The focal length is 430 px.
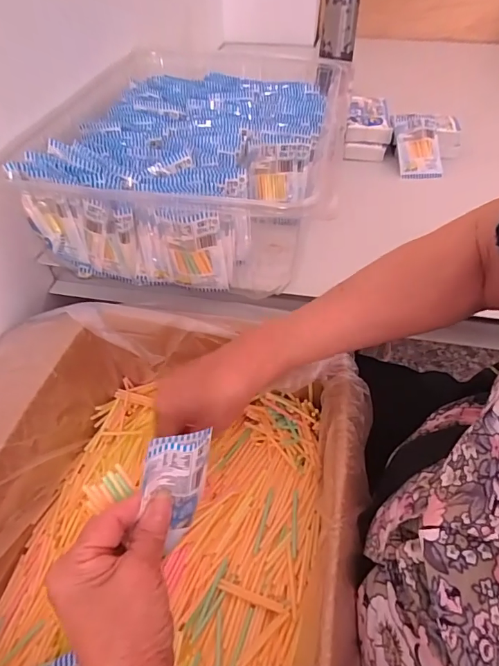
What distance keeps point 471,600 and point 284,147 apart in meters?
0.51

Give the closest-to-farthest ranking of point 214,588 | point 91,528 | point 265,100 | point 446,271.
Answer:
1. point 91,528
2. point 446,271
3. point 214,588
4. point 265,100

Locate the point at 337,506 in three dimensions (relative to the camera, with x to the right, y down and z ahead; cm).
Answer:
(6.4, 12.7, 31.4)

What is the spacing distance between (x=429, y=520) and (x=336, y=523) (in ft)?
0.28

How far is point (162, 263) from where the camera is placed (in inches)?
18.77

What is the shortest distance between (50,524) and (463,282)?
1.416 feet

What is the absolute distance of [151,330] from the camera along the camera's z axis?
436 mm

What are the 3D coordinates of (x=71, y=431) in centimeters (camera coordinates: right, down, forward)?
(-18.3, 10.1, 44.8)

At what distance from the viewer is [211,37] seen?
4.169ft

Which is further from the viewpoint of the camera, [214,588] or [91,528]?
[214,588]

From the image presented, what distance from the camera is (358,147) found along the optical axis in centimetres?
71.2

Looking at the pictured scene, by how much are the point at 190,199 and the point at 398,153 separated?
1.530 feet

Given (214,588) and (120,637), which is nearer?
(120,637)

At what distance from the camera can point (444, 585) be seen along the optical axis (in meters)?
0.22

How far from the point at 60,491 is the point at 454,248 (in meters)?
0.43

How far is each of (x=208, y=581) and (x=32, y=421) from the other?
20.8 cm

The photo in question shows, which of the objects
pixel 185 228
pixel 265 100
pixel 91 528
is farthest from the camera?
pixel 265 100

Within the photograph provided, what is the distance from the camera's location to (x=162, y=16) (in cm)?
115.5

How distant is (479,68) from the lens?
4.211ft

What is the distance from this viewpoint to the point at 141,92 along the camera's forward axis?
624 millimetres

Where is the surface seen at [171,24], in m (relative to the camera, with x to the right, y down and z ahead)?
(-0.205, -0.819, 1.179)

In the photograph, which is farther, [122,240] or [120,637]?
[122,240]

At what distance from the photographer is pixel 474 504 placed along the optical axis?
0.23 meters
